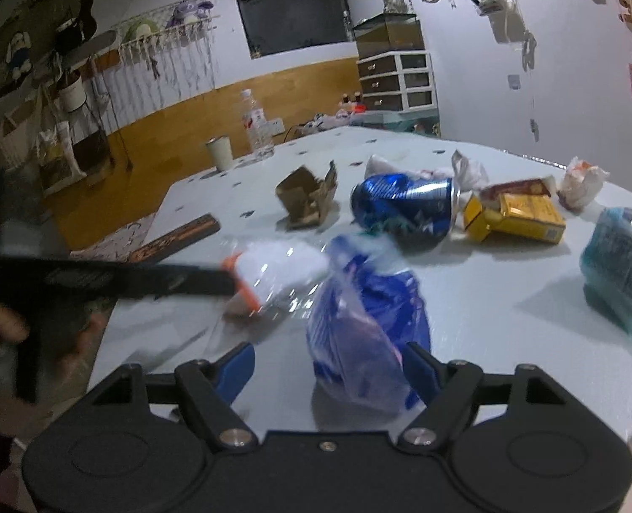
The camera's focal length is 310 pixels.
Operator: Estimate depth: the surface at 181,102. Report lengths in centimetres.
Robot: Its depth is about 142 centimetres.
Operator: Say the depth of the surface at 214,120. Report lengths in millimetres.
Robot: The camera is 1520 millimetres from the surface at 214,120.
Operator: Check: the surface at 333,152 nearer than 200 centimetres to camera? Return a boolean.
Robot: true
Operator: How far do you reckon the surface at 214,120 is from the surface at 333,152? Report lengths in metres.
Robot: roughly 1.07 metres
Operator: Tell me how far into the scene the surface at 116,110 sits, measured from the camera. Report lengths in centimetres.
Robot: The camera is 130 centimetres from the surface at 116,110.
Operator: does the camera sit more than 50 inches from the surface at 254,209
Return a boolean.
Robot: false
